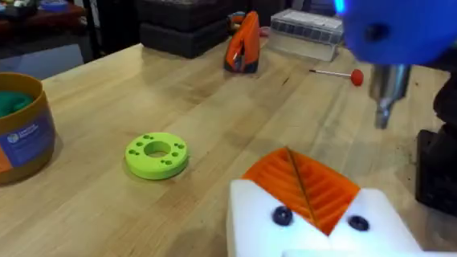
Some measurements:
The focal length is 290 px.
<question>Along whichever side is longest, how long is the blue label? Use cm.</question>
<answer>6.5</answer>
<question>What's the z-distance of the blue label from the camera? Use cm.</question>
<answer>35.2</answer>
